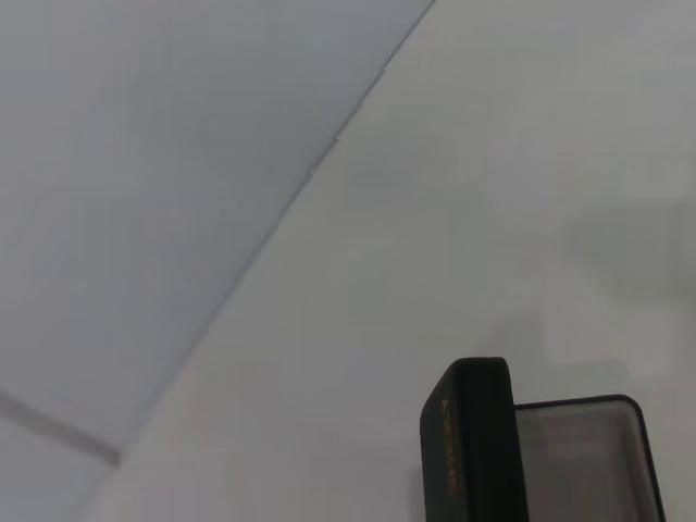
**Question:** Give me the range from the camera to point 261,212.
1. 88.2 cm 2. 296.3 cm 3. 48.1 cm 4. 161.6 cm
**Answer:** 3

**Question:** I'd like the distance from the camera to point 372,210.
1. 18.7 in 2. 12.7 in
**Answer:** 1

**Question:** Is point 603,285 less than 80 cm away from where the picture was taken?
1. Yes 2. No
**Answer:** 1

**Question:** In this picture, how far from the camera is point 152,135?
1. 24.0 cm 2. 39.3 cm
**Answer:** 2

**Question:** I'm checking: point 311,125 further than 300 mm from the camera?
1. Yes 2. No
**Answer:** 1

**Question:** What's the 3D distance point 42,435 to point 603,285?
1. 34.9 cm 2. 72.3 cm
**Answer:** 1

